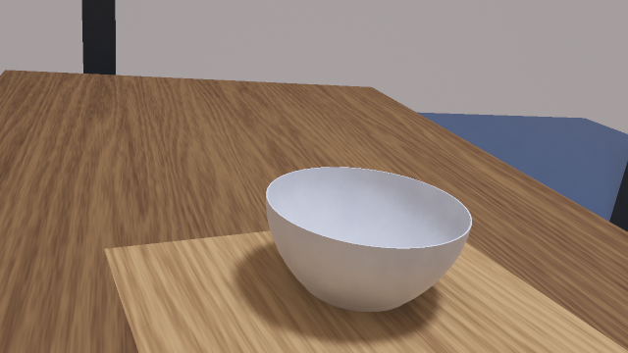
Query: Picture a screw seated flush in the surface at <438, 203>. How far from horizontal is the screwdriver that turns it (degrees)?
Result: 9°
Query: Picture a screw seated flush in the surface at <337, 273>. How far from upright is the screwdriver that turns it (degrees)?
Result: 70°
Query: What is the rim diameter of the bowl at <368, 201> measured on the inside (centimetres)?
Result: 18.0 centimetres
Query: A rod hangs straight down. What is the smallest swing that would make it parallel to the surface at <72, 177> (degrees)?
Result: 90°
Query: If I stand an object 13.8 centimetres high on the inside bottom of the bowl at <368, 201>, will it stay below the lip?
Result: no
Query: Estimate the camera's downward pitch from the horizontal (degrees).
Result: 20°
